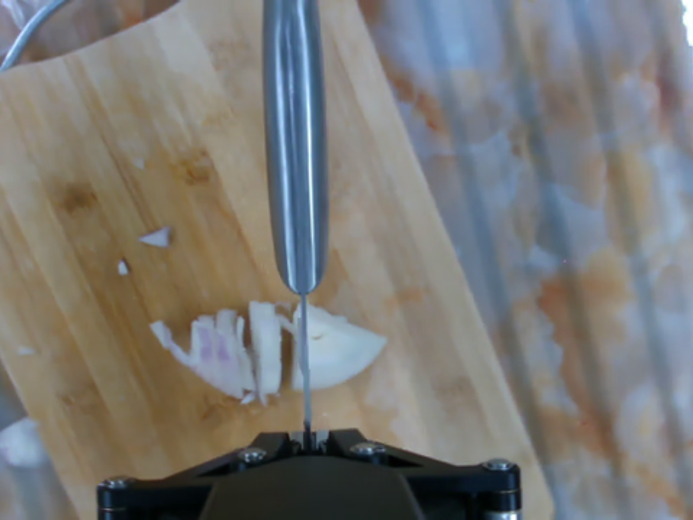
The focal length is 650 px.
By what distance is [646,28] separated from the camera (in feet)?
1.200

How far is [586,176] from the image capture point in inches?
14.62

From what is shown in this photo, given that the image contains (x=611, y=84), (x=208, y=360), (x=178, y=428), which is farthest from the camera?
(x=611, y=84)

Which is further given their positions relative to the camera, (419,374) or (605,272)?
(605,272)

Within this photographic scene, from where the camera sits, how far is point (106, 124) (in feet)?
1.057

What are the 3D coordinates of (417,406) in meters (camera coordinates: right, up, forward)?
(0.039, -0.080, 0.356)

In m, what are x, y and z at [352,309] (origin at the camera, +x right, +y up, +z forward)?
(0.003, -0.026, 0.346)

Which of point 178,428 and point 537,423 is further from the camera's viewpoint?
point 537,423

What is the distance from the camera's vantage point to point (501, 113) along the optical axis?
0.362m

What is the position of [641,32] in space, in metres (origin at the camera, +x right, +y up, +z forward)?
(0.160, 0.123, 0.366)

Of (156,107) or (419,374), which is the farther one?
(419,374)

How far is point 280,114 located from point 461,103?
0.738 ft

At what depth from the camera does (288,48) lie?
0.150 metres

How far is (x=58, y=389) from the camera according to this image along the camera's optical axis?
0.332 metres

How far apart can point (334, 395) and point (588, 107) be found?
210 millimetres

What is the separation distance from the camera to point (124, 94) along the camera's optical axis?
1.056ft

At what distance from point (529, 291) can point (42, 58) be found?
0.289 meters

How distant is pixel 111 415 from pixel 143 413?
16 millimetres

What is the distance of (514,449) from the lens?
14.41 inches

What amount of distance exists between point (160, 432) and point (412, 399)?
13.5 centimetres

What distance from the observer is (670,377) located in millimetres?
389

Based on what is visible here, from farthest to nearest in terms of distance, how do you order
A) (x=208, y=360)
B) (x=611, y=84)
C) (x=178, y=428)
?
1. (x=611, y=84)
2. (x=178, y=428)
3. (x=208, y=360)

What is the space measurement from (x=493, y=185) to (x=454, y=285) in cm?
6.1
